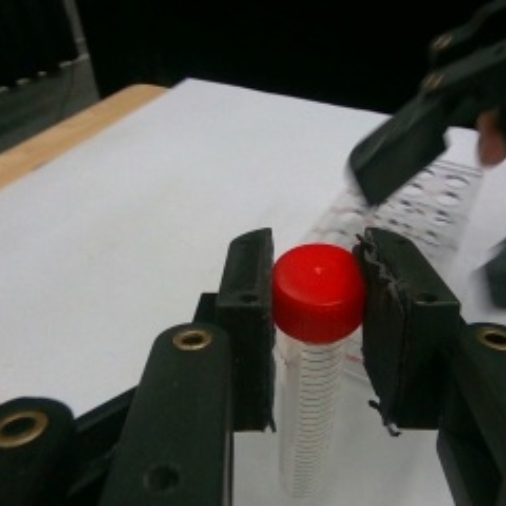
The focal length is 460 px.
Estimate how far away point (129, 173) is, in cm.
46.0
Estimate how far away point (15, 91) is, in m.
2.21
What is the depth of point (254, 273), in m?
0.08
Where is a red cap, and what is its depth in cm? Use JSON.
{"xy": [319, 281], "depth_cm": 8.7}
